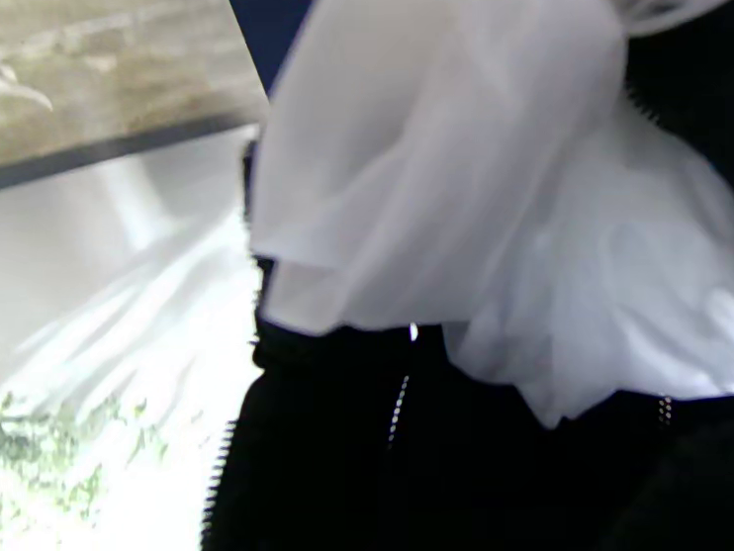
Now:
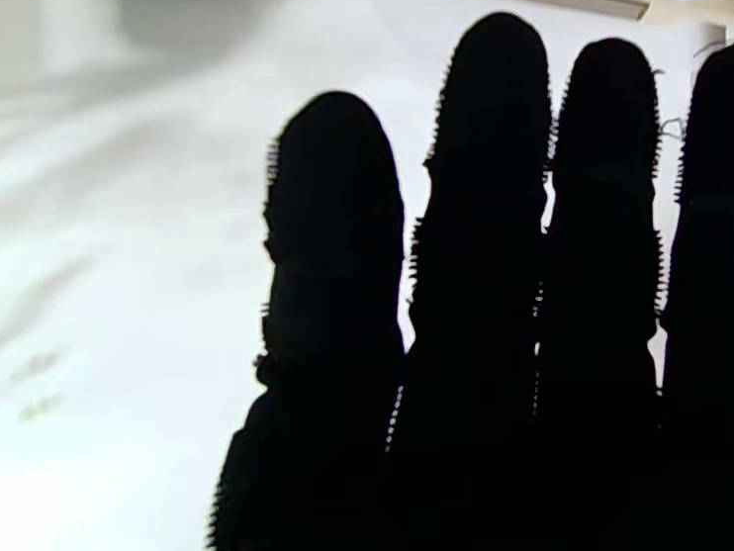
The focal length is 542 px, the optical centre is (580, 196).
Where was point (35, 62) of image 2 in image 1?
[129, 250]
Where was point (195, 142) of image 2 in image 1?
[237, 261]
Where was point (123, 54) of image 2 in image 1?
[175, 225]
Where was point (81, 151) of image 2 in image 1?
[175, 291]
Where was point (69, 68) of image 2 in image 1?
[149, 245]
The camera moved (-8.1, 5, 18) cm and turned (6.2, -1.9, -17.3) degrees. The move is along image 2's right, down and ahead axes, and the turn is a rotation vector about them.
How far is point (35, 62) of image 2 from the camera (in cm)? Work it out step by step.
Same point in image 1: (129, 250)
Lens distortion: too large to triangulate
Estimated depth ~ 26.9 cm
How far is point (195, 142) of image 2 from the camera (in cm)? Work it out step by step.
Same point in image 1: (237, 261)
Lens distortion: small
With the camera's turn undone = (237, 261) rotated by (-6.2, 1.9, 17.3) degrees = (246, 217)
Parallax in y = 217 - 142 = 75 px
Pixels from centre = 217 - 196 = 21 px
Depth = (focal length * move down - pixels from centre * move ahead) / parallax = (542 * 5 - 21 * 18) / 75 = (2710 - 378) / 75 = 2332 / 75 = 31.1 cm
